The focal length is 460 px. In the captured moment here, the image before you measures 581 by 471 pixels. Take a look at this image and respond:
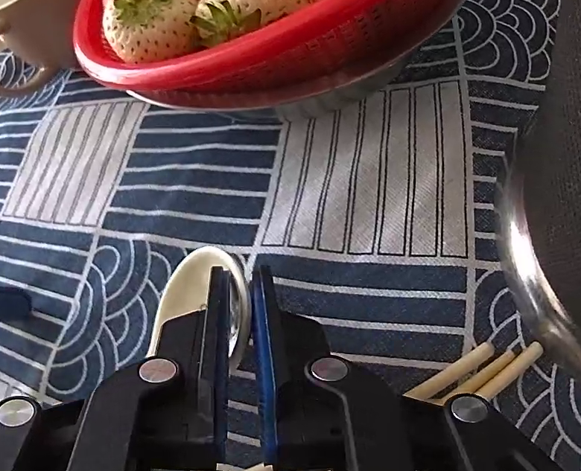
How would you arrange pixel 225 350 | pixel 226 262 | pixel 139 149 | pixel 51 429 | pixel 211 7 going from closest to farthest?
pixel 51 429
pixel 225 350
pixel 211 7
pixel 226 262
pixel 139 149

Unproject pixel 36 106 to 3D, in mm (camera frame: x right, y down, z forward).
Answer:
(-154, -76, 241)

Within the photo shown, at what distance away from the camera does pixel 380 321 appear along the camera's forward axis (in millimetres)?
140

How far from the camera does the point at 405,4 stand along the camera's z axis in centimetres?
11.4

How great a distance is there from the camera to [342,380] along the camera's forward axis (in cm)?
8.2

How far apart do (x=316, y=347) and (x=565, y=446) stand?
0.088 m

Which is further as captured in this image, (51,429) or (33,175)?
(33,175)

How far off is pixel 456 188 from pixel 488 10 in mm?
96

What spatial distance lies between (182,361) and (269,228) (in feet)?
0.275

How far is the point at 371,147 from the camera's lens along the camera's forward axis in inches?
6.52

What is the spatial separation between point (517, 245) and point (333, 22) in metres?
0.087

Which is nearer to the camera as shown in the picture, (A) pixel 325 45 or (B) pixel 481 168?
(A) pixel 325 45

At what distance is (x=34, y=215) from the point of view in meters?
0.199

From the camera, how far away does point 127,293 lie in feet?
0.546

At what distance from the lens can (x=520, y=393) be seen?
118 mm

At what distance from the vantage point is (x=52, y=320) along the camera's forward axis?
6.68 inches

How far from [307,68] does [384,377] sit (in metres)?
0.093

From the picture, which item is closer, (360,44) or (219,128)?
(360,44)

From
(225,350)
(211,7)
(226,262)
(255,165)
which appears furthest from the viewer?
(255,165)

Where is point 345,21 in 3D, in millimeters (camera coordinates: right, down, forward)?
(14, -50, 101)

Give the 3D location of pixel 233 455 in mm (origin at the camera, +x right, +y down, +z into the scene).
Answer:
(-16, 70, 132)

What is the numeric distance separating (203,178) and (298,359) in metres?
0.109

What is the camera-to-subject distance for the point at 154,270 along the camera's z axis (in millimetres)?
168
